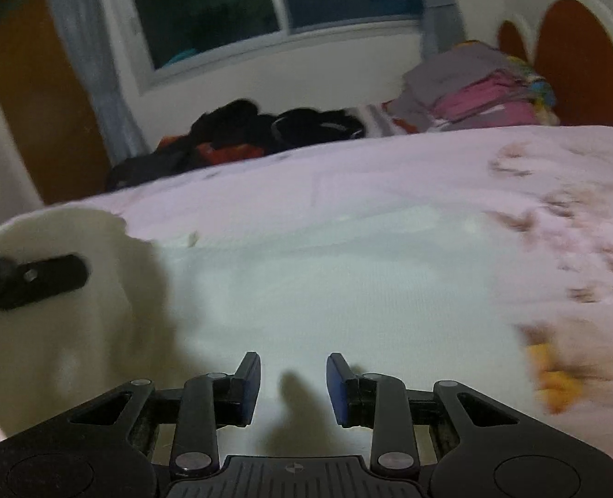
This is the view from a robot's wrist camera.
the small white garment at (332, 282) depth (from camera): 24.3 cm
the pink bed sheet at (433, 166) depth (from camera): 36.6 cm
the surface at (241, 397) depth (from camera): 9.3 cm
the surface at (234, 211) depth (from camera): 36.7 cm
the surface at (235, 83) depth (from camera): 170.3 cm
